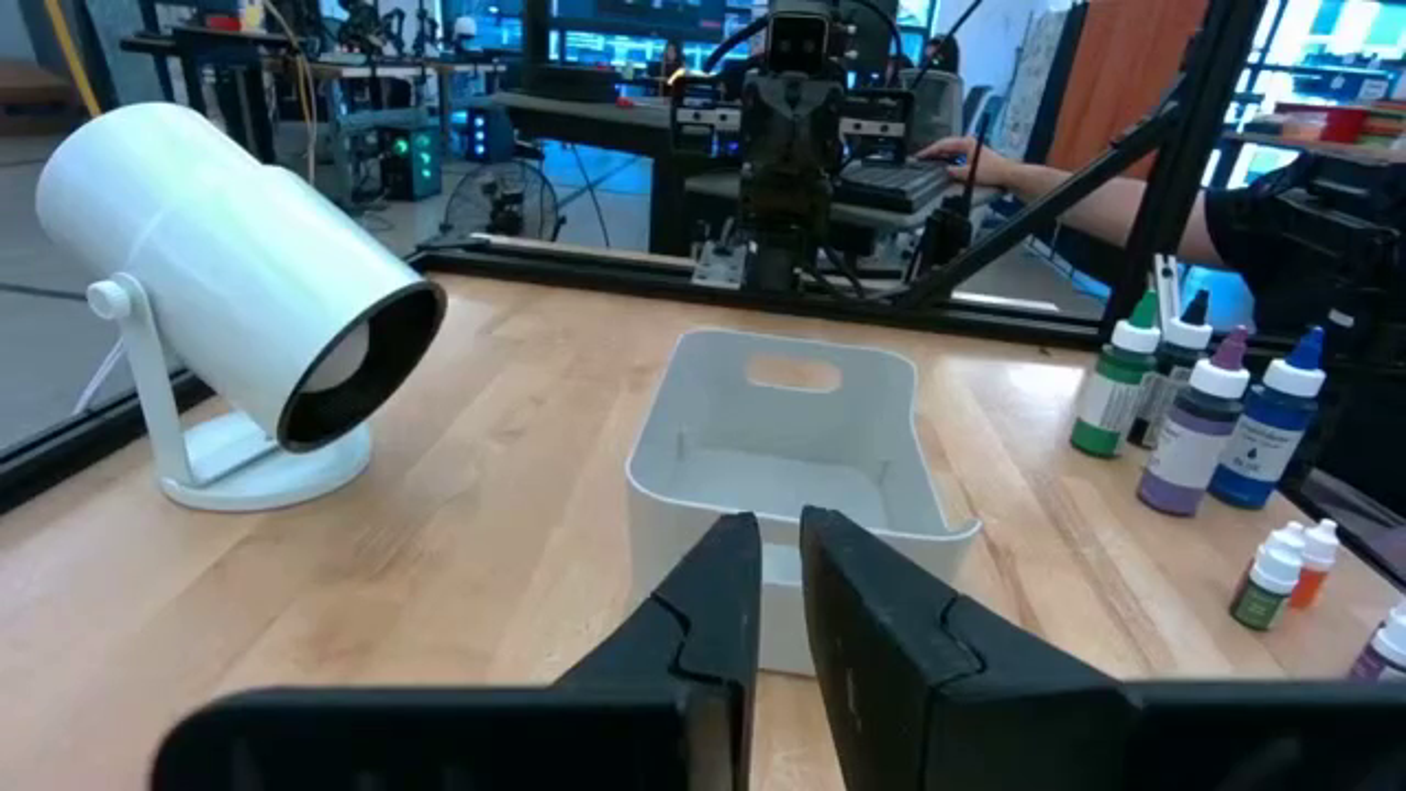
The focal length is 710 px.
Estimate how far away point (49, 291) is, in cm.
257.8
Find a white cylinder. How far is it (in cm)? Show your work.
Pixel: (280, 293)
Opposite edges: (165, 344), (299, 179)
Size in the image = √((299 − 165)² + (344 − 179)²) = 213 px
True size ≈ 10.0 cm
Distance from the camera = focal length × true size / size in the image = 710 × 10.0 / 213 = 33.3 cm
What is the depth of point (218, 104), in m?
3.517
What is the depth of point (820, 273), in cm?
75.8
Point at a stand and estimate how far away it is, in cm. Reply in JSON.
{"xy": [227, 471], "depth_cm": 37.2}
